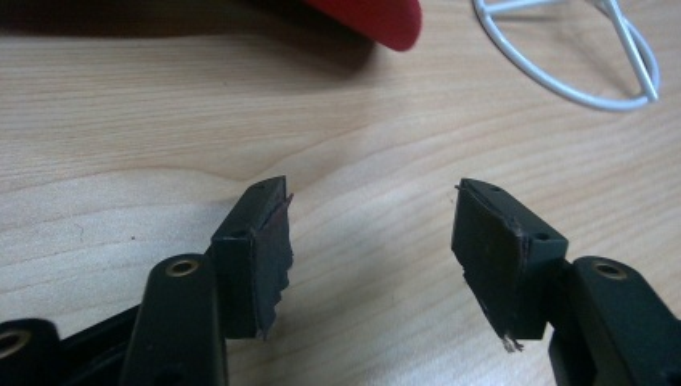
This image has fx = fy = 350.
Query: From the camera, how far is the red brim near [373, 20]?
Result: around 12 cm
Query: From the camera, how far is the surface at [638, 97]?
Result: around 22 cm
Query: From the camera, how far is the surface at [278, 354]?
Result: around 10 cm
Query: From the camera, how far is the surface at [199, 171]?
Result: around 12 cm
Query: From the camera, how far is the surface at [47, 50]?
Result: around 13 cm
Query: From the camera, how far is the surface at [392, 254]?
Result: around 13 cm
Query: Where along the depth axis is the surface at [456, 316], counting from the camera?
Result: around 12 cm
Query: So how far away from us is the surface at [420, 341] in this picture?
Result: around 12 cm
